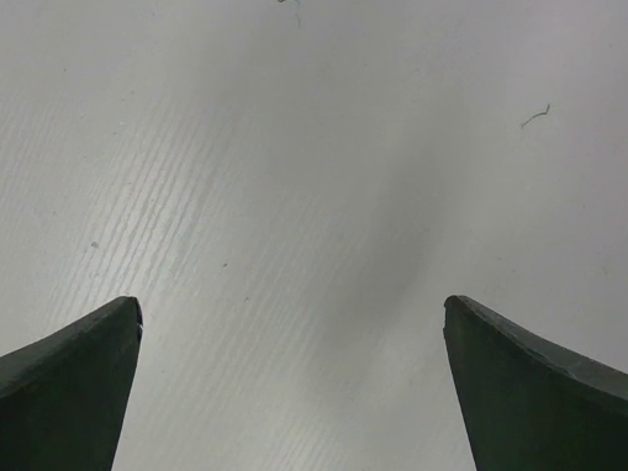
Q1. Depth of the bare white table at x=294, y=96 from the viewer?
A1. about 26.8 cm

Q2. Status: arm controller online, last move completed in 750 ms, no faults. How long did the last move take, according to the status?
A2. 750 ms

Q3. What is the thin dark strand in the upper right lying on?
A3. It is lying on a pale, flat surface.

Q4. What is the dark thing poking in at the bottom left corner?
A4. A gripper finger

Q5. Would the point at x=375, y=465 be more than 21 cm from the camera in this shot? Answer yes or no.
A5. yes

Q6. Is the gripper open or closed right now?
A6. It's open.

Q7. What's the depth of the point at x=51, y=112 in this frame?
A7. about 27.1 cm

